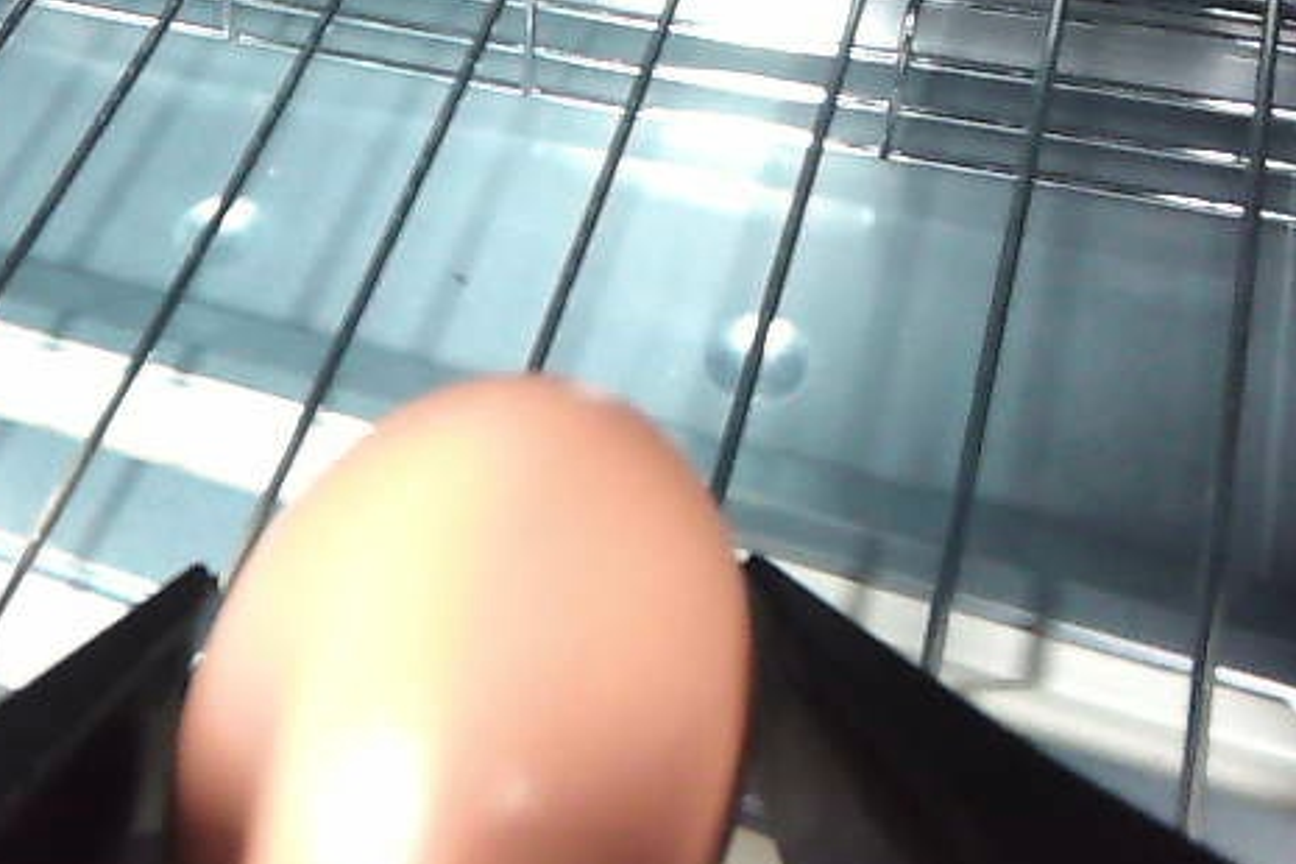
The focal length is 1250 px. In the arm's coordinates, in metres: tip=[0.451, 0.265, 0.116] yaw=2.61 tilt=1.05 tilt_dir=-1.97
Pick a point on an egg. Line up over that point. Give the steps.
Egg: pixel (464, 692)
Going straight down, the gripper lands at: (483, 601)
Offset right in the image ≈ 0.004 m
Offset up in the image ≈ -0.019 m
Image right, in the arm's axes = (cos(yaw), sin(yaw)) = (cos(2.61), sin(2.61)) = (-0.862, 0.507)
Image up, in the arm's axes = (-sin(yaw), cos(yaw)) = (-0.507, -0.862)
Move = offset right * image right + offset up * image up = 0.004 * (-0.862, 0.507) + (-0.019) * (-0.507, -0.862) = (0.006, 0.018) m
Goal = tip + move = (0.451, 0.265) + (0.006, 0.018) = (0.457, 0.283) m
Distance to move = sqrt(0.006^2 + 0.018^2) = 0.019 m
Lined up before moving (within 0.02 m)? 0.019 < 0.02, so yes
